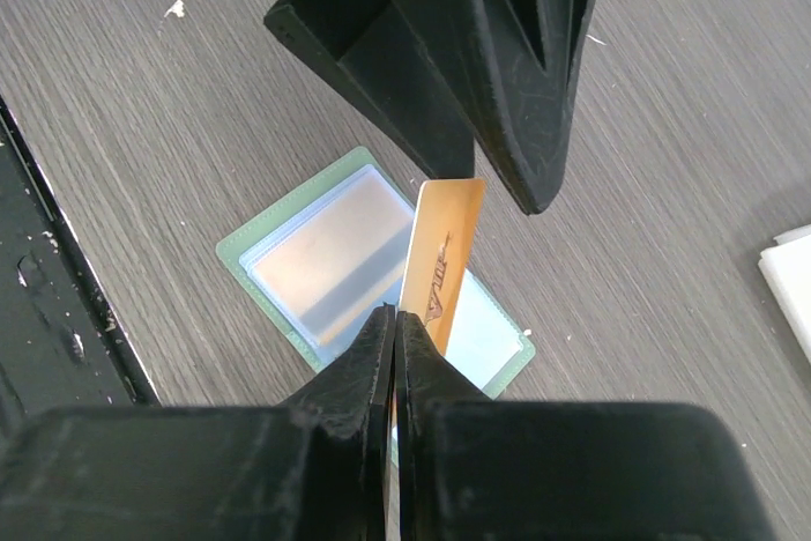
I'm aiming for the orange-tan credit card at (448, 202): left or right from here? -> Right
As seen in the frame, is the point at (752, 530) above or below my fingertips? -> Below
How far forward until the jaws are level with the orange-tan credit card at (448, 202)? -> Roughly 26 mm
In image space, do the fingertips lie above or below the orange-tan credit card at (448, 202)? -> Below
